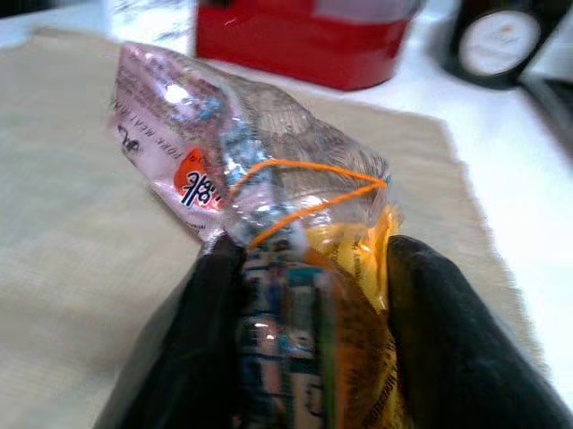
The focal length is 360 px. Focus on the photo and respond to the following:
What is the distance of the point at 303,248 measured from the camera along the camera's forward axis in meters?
0.083

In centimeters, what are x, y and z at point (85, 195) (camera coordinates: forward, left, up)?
(14.4, 8.0, 0.6)

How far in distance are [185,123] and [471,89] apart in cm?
33.9

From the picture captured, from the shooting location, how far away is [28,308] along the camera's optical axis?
10.6 centimetres

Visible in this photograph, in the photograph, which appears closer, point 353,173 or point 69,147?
point 353,173

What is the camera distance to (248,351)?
6.9 centimetres

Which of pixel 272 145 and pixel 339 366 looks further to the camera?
pixel 272 145

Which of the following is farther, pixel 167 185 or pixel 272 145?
pixel 167 185

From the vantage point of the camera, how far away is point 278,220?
0.285 feet

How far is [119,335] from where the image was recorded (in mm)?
102

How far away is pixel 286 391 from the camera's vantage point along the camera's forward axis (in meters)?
0.066

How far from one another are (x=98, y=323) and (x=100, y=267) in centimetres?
2.1

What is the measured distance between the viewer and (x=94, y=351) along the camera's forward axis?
0.098 meters

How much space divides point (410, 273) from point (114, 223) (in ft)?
0.351

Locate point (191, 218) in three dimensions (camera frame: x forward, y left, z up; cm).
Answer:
(12.8, 3.3, -0.3)

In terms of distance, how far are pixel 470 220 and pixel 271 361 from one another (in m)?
0.150

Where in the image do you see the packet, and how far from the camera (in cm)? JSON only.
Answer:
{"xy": [286, 268], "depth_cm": 7.7}

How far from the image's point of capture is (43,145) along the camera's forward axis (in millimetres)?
169
